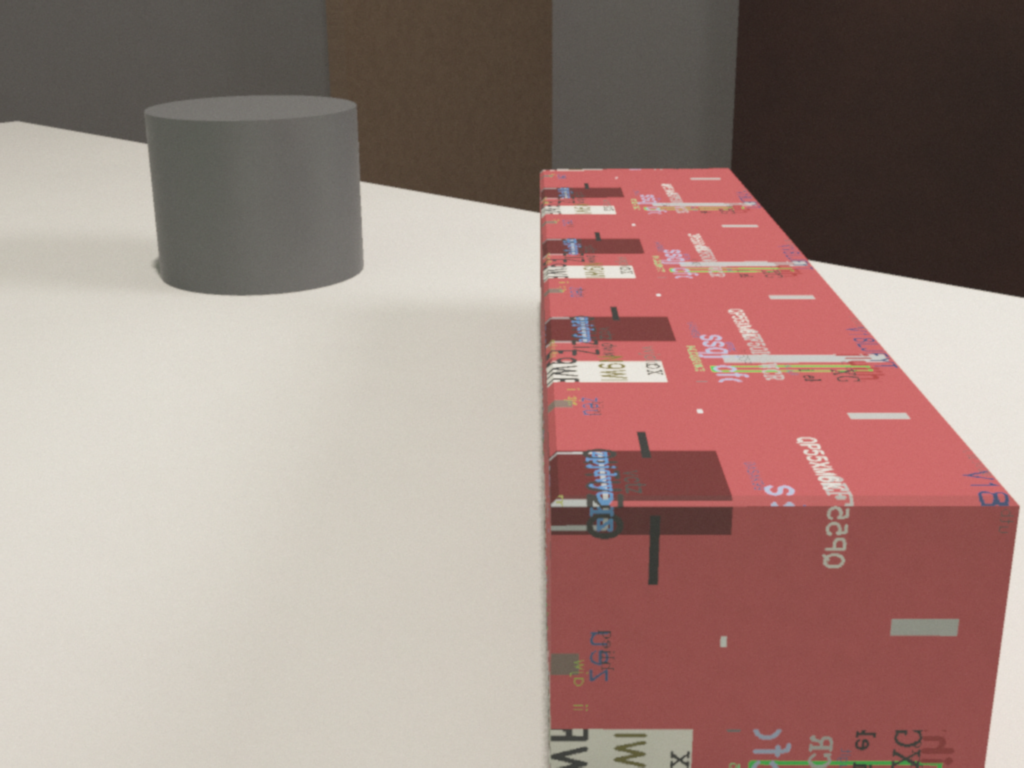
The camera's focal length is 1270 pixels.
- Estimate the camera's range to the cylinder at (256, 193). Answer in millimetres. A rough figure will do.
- 330 mm.
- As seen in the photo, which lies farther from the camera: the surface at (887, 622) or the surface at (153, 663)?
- The surface at (153, 663).
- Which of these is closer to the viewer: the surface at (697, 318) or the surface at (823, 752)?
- The surface at (823, 752).
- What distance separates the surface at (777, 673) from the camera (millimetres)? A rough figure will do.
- 133 mm.
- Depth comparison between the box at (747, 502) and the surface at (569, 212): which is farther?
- The surface at (569, 212).
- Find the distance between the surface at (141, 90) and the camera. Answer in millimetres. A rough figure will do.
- 3149 mm.
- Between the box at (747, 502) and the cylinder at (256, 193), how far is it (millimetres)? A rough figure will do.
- 231 mm.
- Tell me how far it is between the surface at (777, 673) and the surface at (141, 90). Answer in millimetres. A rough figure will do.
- 3250 mm.
